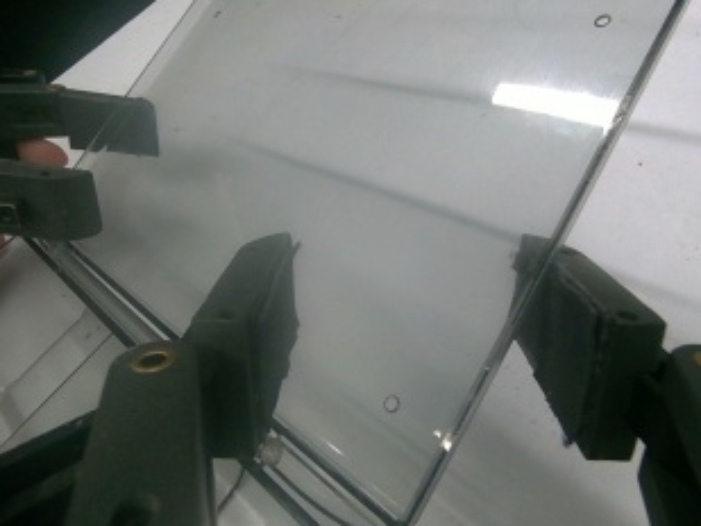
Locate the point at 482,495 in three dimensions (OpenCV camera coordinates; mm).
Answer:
(31, 55, 116)

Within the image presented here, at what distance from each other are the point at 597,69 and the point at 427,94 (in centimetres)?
7.0

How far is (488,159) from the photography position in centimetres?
18.2

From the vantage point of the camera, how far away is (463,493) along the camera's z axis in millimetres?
118

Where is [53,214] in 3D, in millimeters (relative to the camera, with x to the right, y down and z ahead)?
(-89, -15, 150)

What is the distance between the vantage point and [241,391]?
71 mm

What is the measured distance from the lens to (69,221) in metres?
0.15

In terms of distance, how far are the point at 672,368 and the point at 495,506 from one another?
0.07m

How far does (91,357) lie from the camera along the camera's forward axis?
0.20 m

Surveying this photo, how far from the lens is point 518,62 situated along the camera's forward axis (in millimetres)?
212

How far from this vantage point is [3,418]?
0.627 ft

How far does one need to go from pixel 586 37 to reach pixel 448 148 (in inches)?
3.18

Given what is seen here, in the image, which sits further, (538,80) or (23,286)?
(23,286)

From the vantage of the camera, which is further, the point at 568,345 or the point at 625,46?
the point at 625,46

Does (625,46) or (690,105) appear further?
(625,46)

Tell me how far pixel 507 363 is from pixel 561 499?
33 mm

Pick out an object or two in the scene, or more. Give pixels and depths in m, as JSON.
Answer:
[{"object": "lid", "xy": [398, 182], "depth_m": 0.193}]

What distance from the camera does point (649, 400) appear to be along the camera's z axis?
0.220 feet
